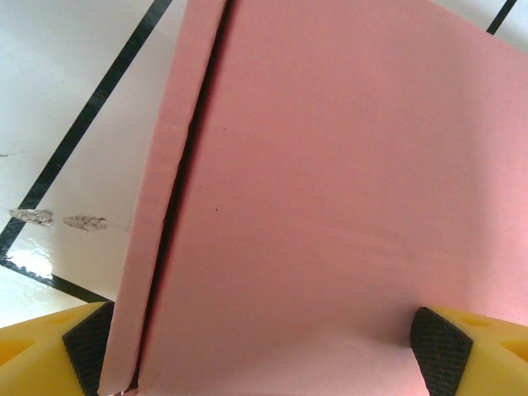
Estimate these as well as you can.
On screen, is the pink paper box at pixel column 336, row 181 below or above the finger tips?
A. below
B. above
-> B
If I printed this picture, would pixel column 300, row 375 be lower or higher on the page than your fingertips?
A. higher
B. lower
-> B
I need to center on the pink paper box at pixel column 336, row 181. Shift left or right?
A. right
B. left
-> A
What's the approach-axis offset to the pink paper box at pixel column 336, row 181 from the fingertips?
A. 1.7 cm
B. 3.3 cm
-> A
